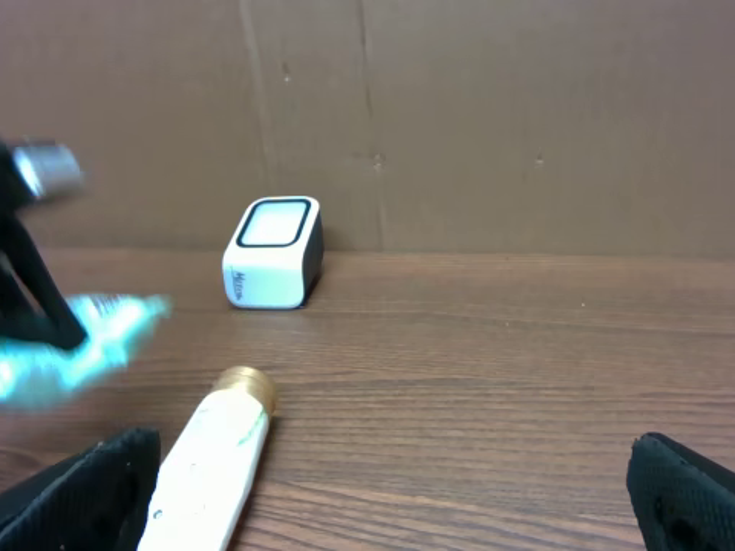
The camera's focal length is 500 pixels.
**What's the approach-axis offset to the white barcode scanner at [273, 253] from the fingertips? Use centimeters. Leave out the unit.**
41.2

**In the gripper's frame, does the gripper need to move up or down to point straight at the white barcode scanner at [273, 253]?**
down

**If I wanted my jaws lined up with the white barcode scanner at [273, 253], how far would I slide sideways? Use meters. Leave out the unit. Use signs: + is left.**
0.130

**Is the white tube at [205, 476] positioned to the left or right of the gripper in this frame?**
left

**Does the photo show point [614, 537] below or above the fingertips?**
below

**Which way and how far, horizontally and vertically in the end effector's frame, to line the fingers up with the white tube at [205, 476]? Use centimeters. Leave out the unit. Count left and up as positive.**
11.1, -15.8

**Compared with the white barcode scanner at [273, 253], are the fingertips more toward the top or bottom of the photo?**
bottom

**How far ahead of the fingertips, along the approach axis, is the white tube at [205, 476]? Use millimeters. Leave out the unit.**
141

